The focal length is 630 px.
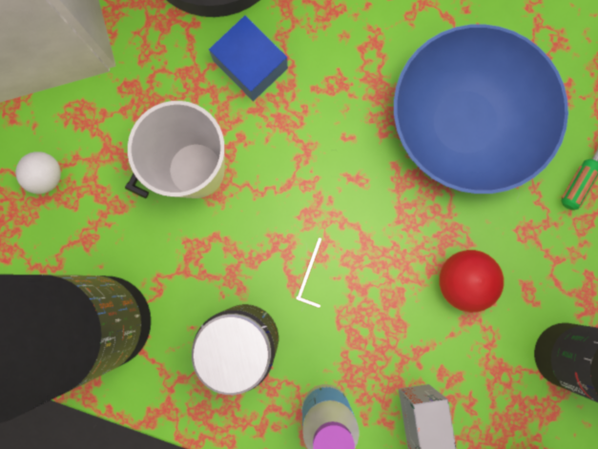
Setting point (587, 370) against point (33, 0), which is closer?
point (33, 0)

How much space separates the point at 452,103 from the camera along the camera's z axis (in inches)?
24.36

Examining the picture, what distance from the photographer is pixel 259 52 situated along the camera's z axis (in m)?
0.592

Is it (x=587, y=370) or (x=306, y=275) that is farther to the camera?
(x=306, y=275)

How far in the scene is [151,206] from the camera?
2.013 ft

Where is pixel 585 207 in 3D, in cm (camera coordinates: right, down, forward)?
(27.4, -1.7, 61.5)

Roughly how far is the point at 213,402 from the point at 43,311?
0.873 feet

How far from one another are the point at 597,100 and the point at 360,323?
0.318 metres

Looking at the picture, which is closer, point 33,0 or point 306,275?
point 33,0

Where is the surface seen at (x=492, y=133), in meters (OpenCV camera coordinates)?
(0.187, -0.088, 0.616)

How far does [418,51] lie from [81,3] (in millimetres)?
301

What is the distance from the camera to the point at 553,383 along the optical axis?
59.1cm

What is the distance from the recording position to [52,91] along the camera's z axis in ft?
2.044

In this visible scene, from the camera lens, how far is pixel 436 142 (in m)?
0.615

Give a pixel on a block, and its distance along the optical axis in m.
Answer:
(249,58), 0.591 m

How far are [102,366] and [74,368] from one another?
7.4 cm

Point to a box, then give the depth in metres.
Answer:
(431, 443), 0.520 metres

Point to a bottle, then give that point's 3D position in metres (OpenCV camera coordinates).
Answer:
(21,341), at (-0.154, 0.065, 0.349)

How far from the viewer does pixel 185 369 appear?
60.0 cm

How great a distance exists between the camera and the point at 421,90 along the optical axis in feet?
1.999

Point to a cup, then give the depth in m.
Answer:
(177, 151), 0.612 m
